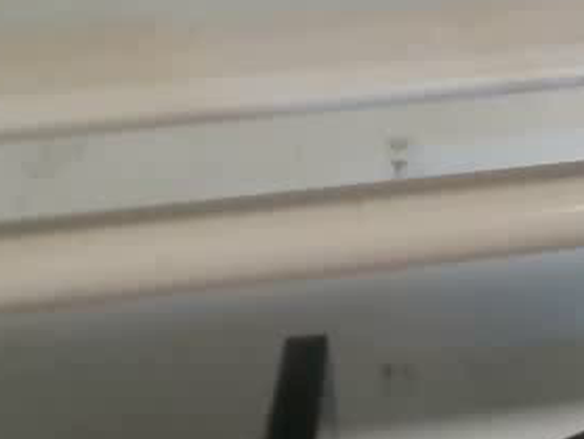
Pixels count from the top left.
Give me the range from the camera to the spot at (374, 219). In cm, please. Just the number. -> 28.5
What's the distance from my viewpoint to the spot at (332, 194) (cm)? Just the number. -> 29.0
Which one's further back, the spot at (242, 314) or the spot at (164, 114)? -> spot at (242, 314)
